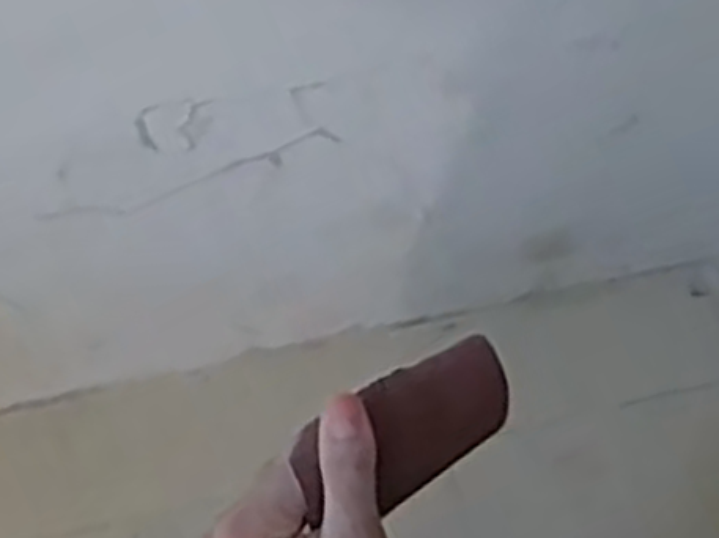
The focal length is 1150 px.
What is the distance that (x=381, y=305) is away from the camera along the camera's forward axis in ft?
4.667

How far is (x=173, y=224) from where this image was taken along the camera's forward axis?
130.5cm

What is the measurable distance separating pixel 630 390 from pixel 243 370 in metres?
0.515

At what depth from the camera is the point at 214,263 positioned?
133.5 centimetres

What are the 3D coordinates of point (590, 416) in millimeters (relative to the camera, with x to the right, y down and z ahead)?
(303, 191, 1550)

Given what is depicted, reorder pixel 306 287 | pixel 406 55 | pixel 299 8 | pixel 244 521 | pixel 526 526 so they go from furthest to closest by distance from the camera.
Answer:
pixel 526 526 > pixel 306 287 > pixel 406 55 > pixel 299 8 > pixel 244 521

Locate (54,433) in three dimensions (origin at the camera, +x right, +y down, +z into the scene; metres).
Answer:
(-0.378, 0.202, 1.433)

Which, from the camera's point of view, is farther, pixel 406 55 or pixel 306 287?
pixel 306 287

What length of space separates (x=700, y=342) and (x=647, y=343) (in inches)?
2.62

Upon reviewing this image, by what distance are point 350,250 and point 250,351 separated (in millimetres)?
173

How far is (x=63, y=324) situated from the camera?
1.370 meters

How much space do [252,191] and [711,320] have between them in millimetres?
630

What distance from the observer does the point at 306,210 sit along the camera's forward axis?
1.329m

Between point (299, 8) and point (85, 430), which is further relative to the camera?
point (85, 430)

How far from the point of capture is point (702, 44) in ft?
4.294

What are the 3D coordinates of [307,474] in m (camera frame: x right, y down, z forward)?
(-0.020, 0.077, 0.441)

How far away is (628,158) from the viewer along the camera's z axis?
1.412 meters

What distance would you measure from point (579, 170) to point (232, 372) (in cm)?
49.5

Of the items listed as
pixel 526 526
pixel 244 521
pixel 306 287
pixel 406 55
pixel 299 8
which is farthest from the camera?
pixel 526 526

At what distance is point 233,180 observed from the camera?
128.0 cm

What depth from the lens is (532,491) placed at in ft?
5.072

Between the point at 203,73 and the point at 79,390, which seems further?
the point at 79,390

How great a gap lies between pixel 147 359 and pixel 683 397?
69.1 cm
